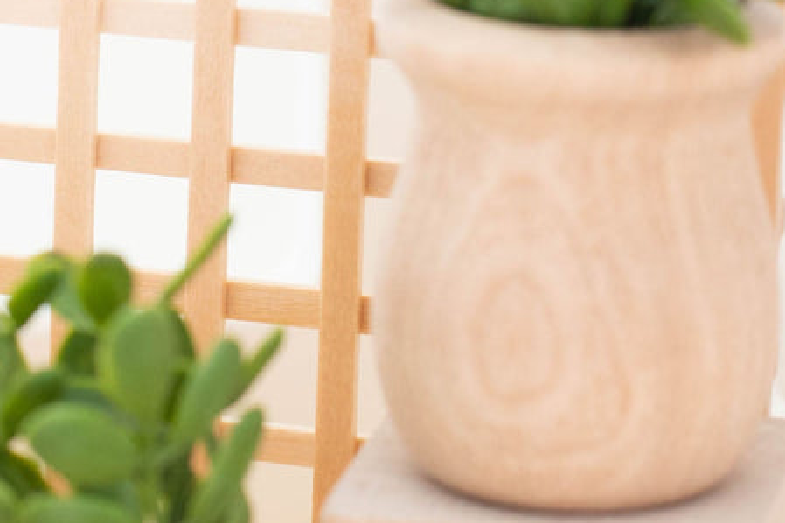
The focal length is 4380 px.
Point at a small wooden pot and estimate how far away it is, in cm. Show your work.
Location: (583, 256)
Opposite edges: (572, 508), (586, 34)
Apparent size = √((586 - 572)² + (508 - 34)²) = 474 px
Actual size ≈ 5.0 cm
Distance from the camera = focal length · actual size / apparent size = 4380 · 5.0 / 474 = 46.2 cm
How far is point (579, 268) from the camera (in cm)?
46.2
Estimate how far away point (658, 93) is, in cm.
45.7
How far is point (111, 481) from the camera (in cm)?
44.6
